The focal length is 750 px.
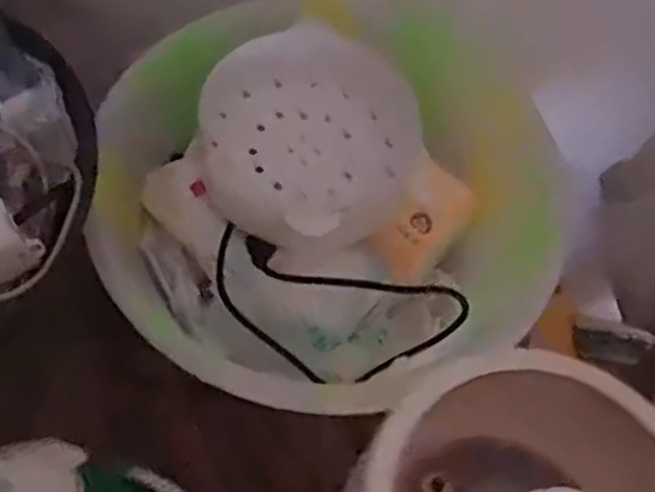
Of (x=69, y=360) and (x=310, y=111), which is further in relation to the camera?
(x=310, y=111)

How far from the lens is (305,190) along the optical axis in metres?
0.691

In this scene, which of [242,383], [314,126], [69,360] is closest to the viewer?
[242,383]

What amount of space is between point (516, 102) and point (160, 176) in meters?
0.329

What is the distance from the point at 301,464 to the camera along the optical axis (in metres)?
0.663

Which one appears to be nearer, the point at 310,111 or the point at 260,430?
the point at 260,430

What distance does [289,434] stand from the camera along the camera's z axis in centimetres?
67.0

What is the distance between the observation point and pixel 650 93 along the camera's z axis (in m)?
1.058

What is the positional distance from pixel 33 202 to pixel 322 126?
278 mm

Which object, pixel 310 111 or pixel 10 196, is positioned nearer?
pixel 10 196

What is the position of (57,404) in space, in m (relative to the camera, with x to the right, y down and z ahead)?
(-0.238, 0.140, 0.647)

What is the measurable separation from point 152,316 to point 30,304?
14.7 cm

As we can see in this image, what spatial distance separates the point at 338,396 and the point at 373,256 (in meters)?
0.164

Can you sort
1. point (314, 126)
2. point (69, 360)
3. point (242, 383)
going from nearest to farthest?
point (242, 383) < point (69, 360) < point (314, 126)

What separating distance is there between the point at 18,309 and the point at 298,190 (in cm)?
27.1

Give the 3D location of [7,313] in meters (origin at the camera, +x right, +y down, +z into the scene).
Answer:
(-0.281, 0.059, 0.644)

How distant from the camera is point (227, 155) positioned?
69.0cm

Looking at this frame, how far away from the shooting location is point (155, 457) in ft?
2.127

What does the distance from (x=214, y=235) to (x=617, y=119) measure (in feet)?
2.349

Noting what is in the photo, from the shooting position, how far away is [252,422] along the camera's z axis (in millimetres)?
670

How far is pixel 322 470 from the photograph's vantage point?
0.663m

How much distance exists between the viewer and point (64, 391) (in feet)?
2.135

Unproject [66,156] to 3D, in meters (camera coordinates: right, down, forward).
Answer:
(-0.216, -0.074, 0.612)
